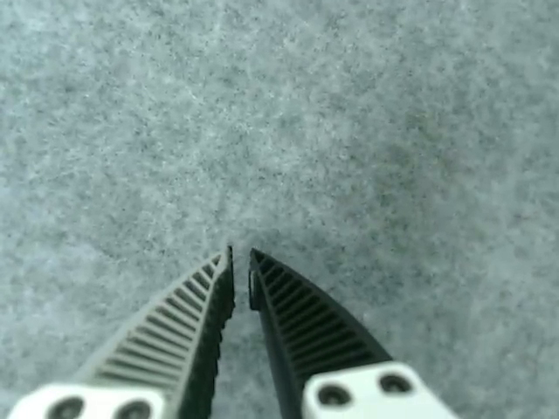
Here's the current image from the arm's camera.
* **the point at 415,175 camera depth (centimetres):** 14.8
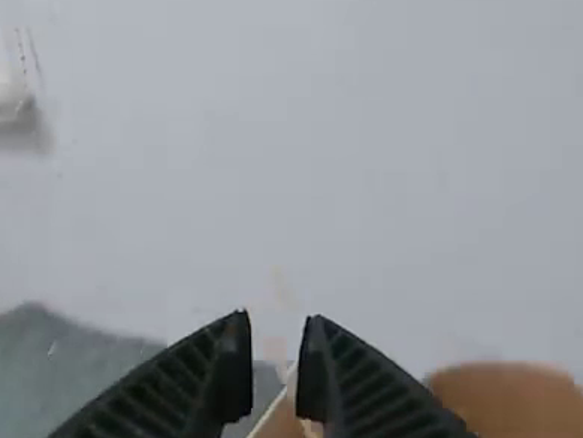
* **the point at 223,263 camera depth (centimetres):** 61.7
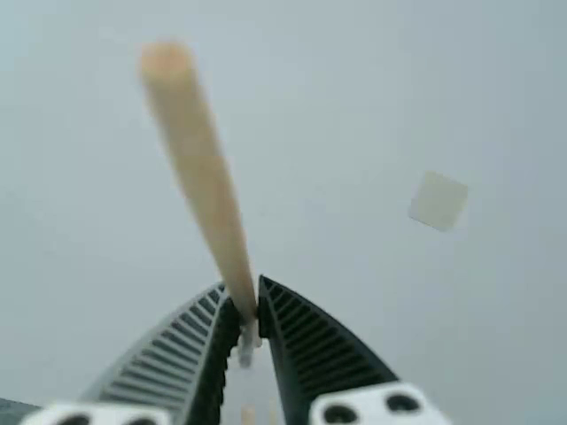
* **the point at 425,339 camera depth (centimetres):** 49.3
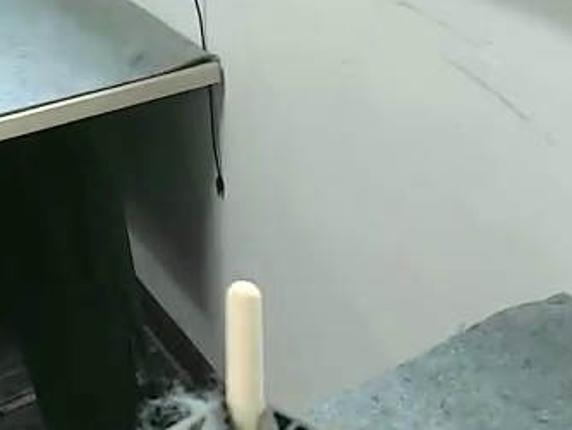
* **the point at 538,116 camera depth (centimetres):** 61.5
